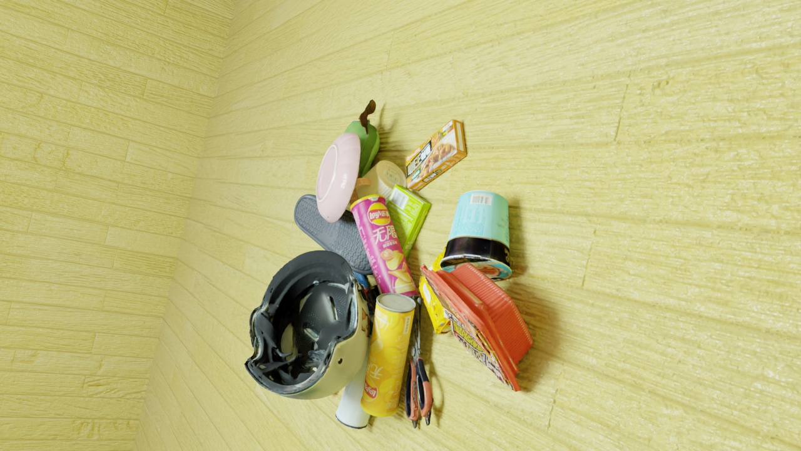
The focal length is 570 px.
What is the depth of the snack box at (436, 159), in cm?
109.9
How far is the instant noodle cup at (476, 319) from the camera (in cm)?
82.2
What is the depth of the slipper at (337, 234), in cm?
127.2
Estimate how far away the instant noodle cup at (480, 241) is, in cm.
89.5
